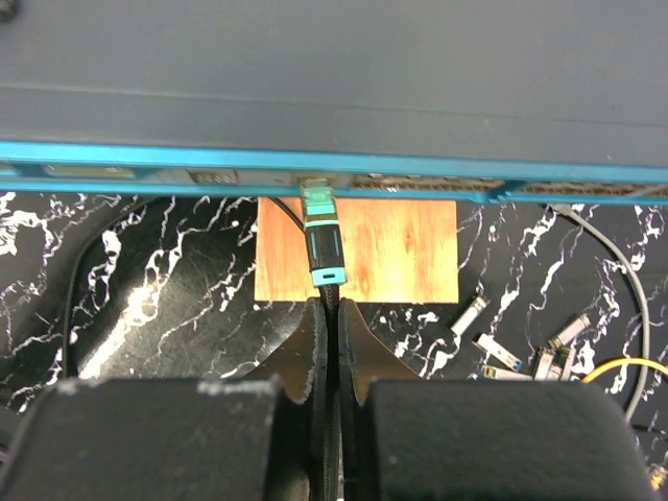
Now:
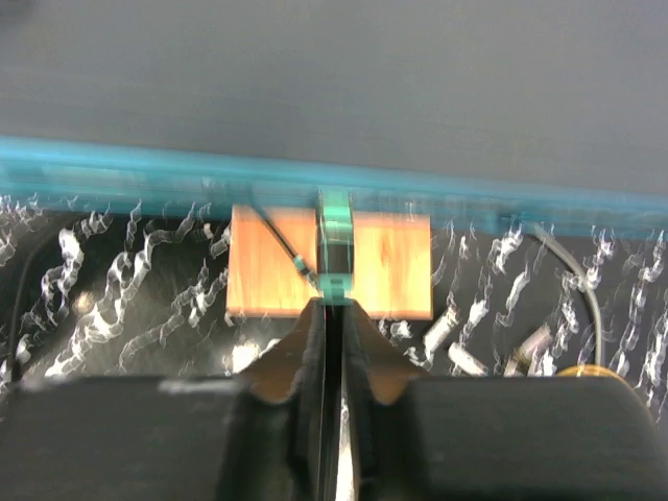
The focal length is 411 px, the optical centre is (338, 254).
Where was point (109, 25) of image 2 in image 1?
[93, 36]
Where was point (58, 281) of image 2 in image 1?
[103, 277]
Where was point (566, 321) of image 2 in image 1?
[608, 312]
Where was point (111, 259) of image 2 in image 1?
[148, 255]
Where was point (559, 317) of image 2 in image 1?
[601, 307]
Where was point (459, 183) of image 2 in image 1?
[425, 160]
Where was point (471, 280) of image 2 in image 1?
[501, 268]
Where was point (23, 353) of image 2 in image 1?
[75, 342]
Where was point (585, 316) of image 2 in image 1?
[630, 306]
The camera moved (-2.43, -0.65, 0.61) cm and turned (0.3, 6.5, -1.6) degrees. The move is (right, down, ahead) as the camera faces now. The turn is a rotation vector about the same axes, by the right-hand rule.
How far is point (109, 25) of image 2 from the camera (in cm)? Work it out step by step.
In image 1: (93, 36)
Lens distortion: small
Corrected for the turn = (93, 36) rotated by (-0.3, -6.5, 1.6) degrees = (33, 14)
Shift in x = 33 - 109 = -76 px
Pixels from centre = 33 - 338 = -305 px
Depth = (focal length * move right - pixels from centre * move ahead) / shift = (411 * (-2.43) - (-305) * 0.61) / (-76) = (-998.73 - (-186.05)) / (-76) = -812.68 / (-76) = 10.7 cm
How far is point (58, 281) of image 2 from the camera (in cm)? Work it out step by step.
In image 1: (103, 277)
Lens distortion: small
Corrected for the turn = (103, 277) rotated by (-0.3, -6.5, 1.6) degrees = (36, 273)
Shift in x = 36 - 58 = -22 px
Pixels from centre = 36 - 338 = -302 px
Depth = (focal length * move right - pixels from centre * move ahead) / shift = (411 * (-2.43) - (-302) * 0.61) / (-22) = (-998.73 - (-184.22)) / (-22) = -814.51 / (-22) = 37.0 cm
